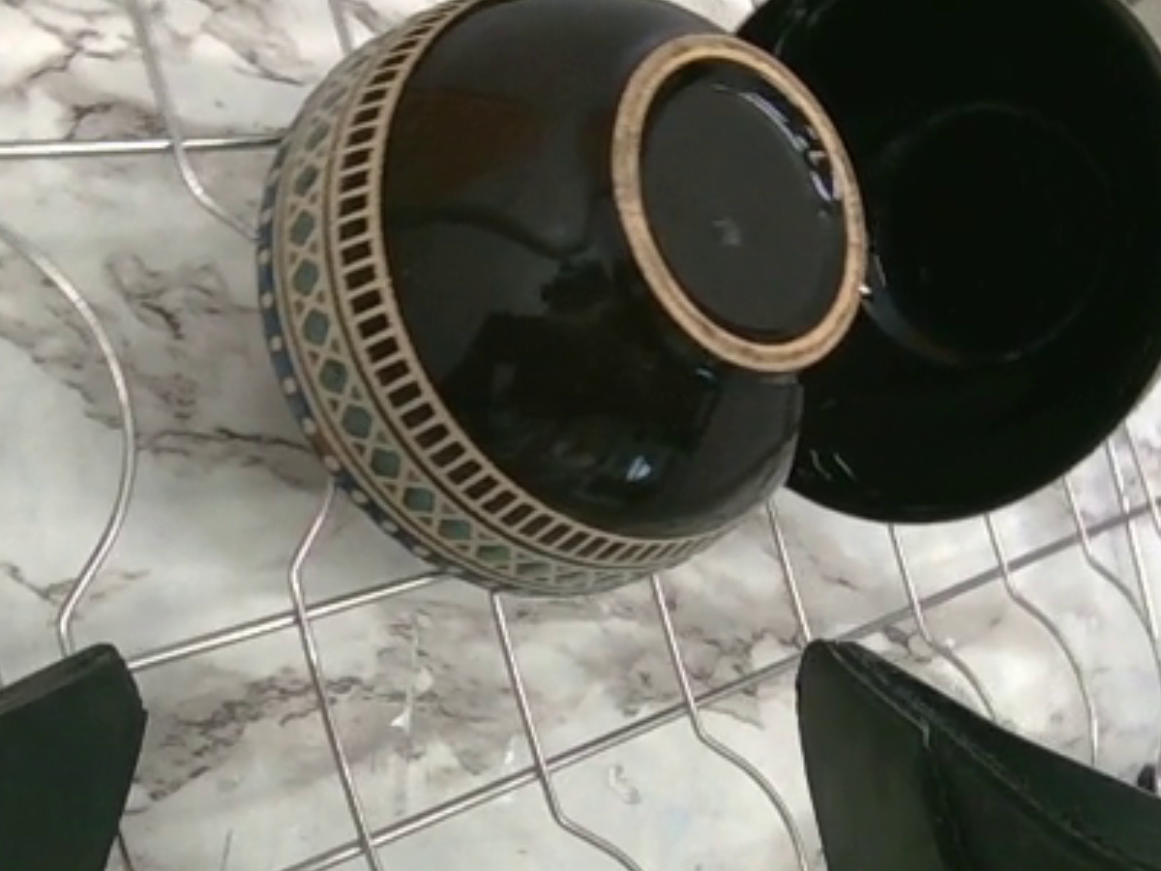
In reality, the dark bowl located at [561, 251] is 0.09 m wide.
The distance from the camera to the glossy black bowl located at [1008, 105] comes out to 0.22 m.
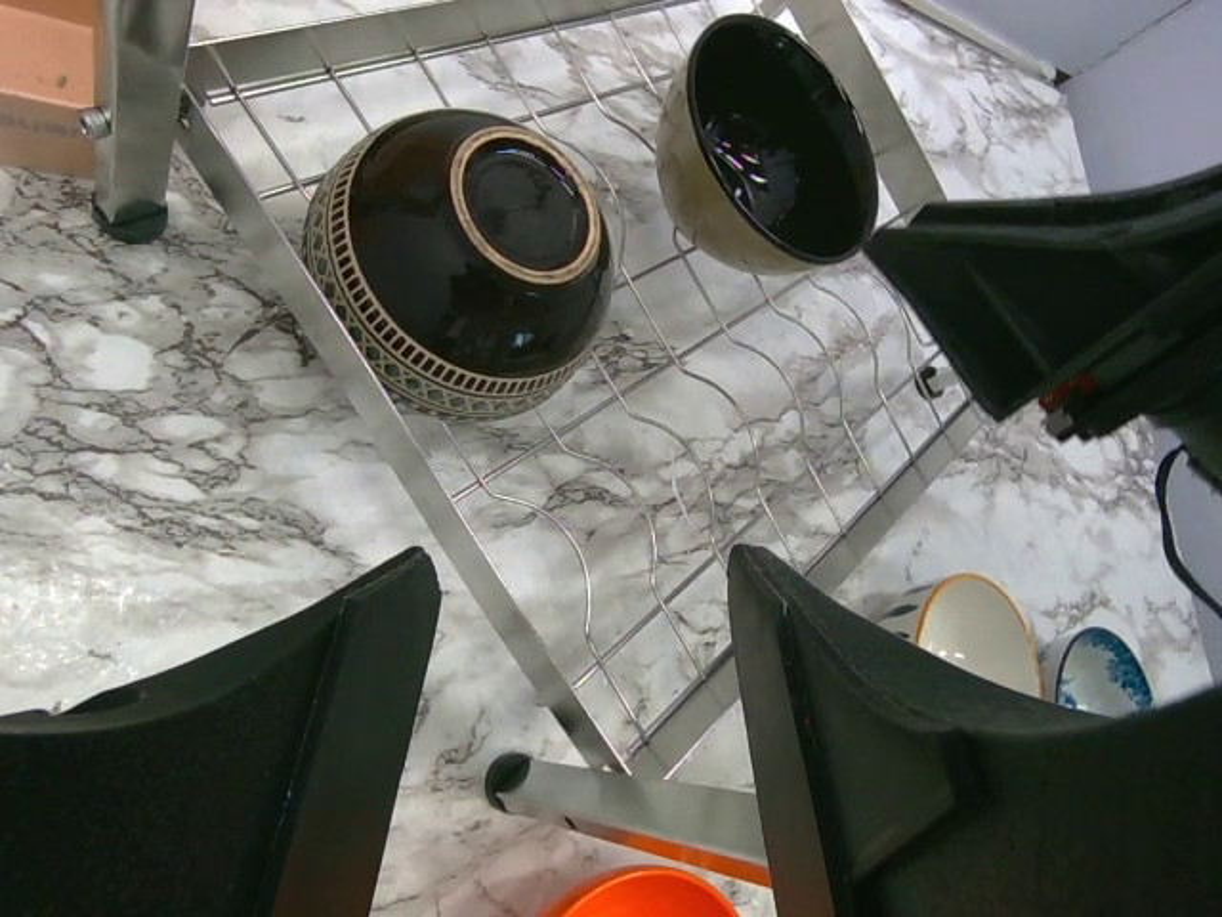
The distance from the camera to the dark bowl located at [455, 243] comes out to 0.22 m.
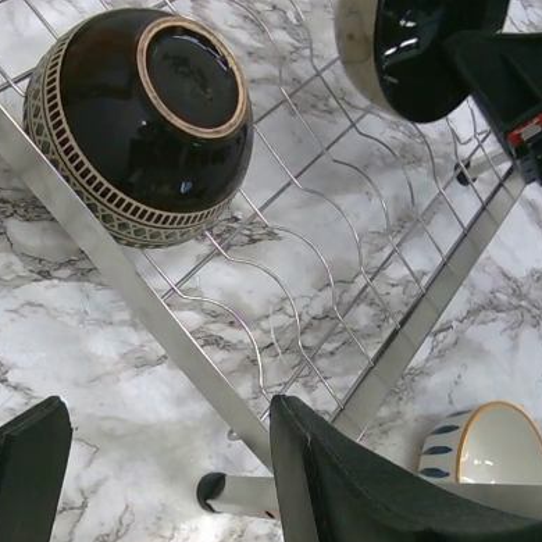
The distance from the camera to the cream bowl located at [491, 442] comes out to 0.41 m.
